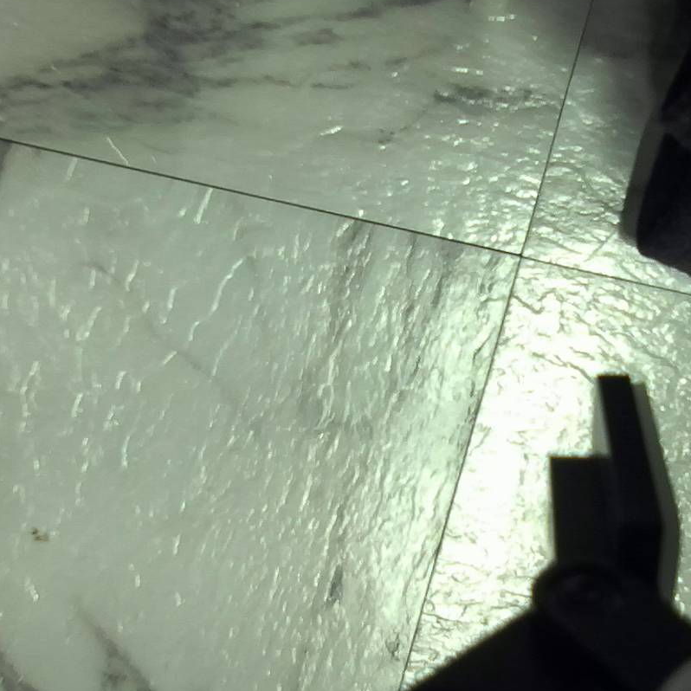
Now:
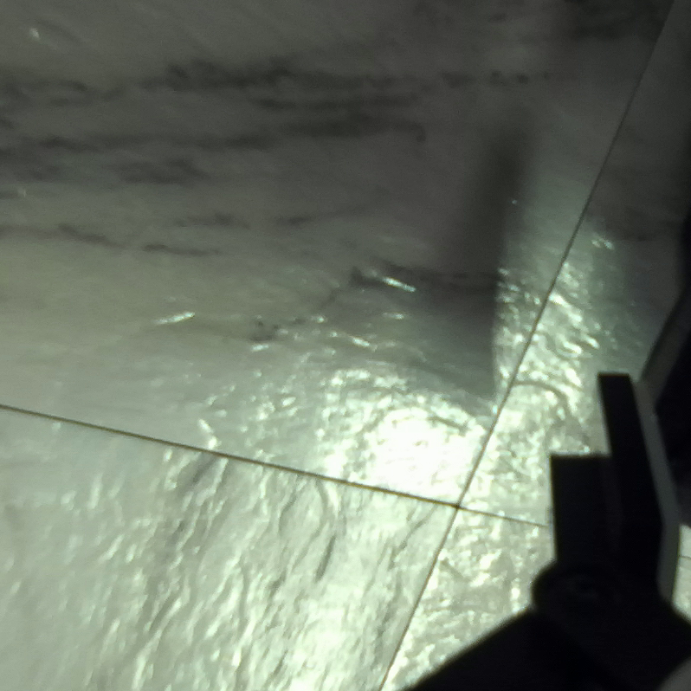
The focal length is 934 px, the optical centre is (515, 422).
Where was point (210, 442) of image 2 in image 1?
[359, 213]
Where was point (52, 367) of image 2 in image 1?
[266, 166]
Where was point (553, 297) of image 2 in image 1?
[568, 102]
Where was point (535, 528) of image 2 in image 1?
[576, 271]
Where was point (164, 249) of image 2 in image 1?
[322, 86]
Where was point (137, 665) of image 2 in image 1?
[329, 365]
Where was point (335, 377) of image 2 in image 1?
[431, 165]
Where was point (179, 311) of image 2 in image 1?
[334, 125]
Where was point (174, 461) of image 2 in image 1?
[339, 225]
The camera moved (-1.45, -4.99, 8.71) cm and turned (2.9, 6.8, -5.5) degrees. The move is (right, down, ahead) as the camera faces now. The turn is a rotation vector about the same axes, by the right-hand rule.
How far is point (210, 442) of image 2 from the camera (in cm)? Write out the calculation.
In image 1: (359, 213)
Lens distortion: small
Without the rotation = (359, 213) rotated by (-2.9, -6.8, 5.5) degrees = (264, 238)
Parallax in y = 238 - 442 = -204 px
Pixels from centre = 238 - 422 = -184 px
Depth = (focal length × move down - pixels from centre × move ahead) / parallax = (934 × (-4.99) - (-184) × 8.71) / (-204) = (-4660.66 - (-1602.64)) / (-204) = -3058.02 / (-204) = 15.0 cm
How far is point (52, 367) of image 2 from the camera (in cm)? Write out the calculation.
In image 1: (266, 166)
Lens distortion: small
Without the rotation = (266, 166) rotated by (-2.9, -6.8, 5.5) degrees = (172, 179)
Parallax in y = 179 - 367 = -188 px
Pixels from centre = 179 - 422 = -243 px
Depth = (focal length × move down - pixels from centre × move ahead) / parallax = (934 × (-4.99) - (-243) × 8.71) / (-188) = (-4660.66 - (-2116.53)) / (-188) = -2544.13 / (-188) = 13.5 cm
